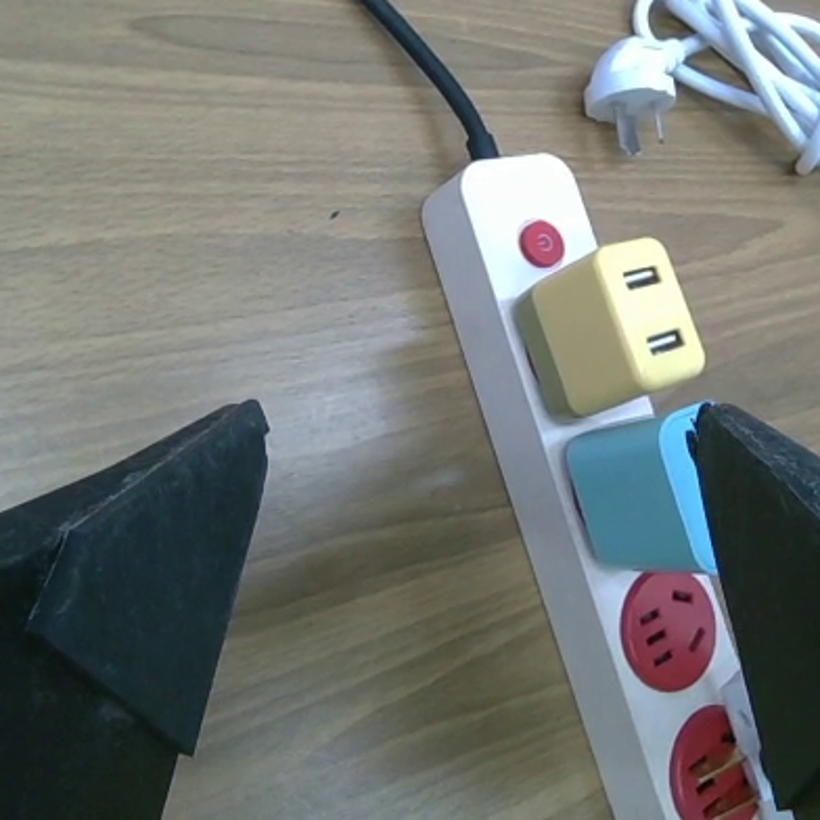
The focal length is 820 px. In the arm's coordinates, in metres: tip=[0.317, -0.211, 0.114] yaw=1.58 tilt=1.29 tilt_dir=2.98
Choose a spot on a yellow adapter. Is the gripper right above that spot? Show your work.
Yellow adapter: pixel (605, 327)
Where the gripper would land: (312, 496)
Offset right in the image ~ 0.053 m
Offset up in the image ~ 0.037 m
Image right, in the arm's axes = (cos(yaw), sin(yaw)) = (cos(1.58), sin(1.58)) = (-0.009, 1.000)
Image up, in the arm's axes = (-sin(yaw), cos(yaw)) = (-1.000, -0.009)
Move = offset right * image right + offset up * image up = 0.053 * (-0.009, 1.000) + 0.037 * (-1.000, -0.009) = (-0.037, 0.053) m
Goal = tip + move = (0.317, -0.211) + (-0.037, 0.053) = (0.280, -0.158) m
Length of the move = sqrt((-0.037)**2 + 0.053**2) = 0.065 m
Lined up (within 0.02 m)? 0.065 >= 0.02, so no
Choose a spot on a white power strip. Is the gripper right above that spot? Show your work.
White power strip: pixel (480, 222)
Where the gripper would land: (312, 496)
Offset right in the image ~ 0.037 m
Offset up in the image ~ 0.081 m
Image right, in the arm's axes = (cos(yaw), sin(yaw)) = (cos(1.58), sin(1.58)) = (-0.009, 1.000)
Image up, in the arm's axes = (-sin(yaw), cos(yaw)) = (-1.000, -0.009)
Move = offset right * image right + offset up * image up = 0.037 * (-0.009, 1.000) + 0.081 * (-1.000, -0.009) = (-0.081, 0.036) m
Goal = tip + move = (0.317, -0.211) + (-0.081, 0.036) = (0.236, -0.175) m
Length of the move = sqrt((-0.081)**2 + 0.036**2) = 0.089 m
Lined up (within 0.02 m)? 0.089 >= 0.02, so no
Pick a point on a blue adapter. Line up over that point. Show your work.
Blue adapter: pixel (634, 473)
Where the gripper would land: (312, 496)
Offset right in the image ~ 0.068 m
Offset up in the image ~ 0.001 m
Image right, in the arm's axes = (cos(yaw), sin(yaw)) = (cos(1.58), sin(1.58)) = (-0.009, 1.000)
Image up, in the arm's axes = (-sin(yaw), cos(yaw)) = (-1.000, -0.009)
Move = offset right * image right + offset up * image up = 0.068 * (-0.009, 1.000) + 0.001 * (-1.000, -0.009) = (-0.002, 0.068) m
Goal = tip + move = (0.317, -0.211) + (-0.002, 0.068) = (0.315, -0.143) m
Length of the move = sqrt((-0.002)**2 + 0.068**2) = 0.068 m
Lined up before the move (within 0.02 m)? 0.068 >= 0.02, so no
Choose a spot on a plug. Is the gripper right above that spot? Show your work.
Plug: pixel (628, 88)
Where the gripper would land: (312, 496)
Offset right in the image ~ 0.096 m
Offset up in the image ~ 0.151 m
Image right, in the arm's axes = (cos(yaw), sin(yaw)) = (cos(1.58), sin(1.58)) = (-0.009, 1.000)
Image up, in the arm's axes = (-sin(yaw), cos(yaw)) = (-1.000, -0.009)
Move = offset right * image right + offset up * image up = 0.096 * (-0.009, 1.000) + 0.151 * (-1.000, -0.009) = (-0.152, 0.095) m
Goal = tip + move = (0.317, -0.211) + (-0.152, 0.095) = (0.165, -0.116) m
Length of the move = sqrt((-0.152)**2 + 0.095**2) = 0.179 m
Lined up (within 0.02 m)? 0.179 >= 0.02, so no
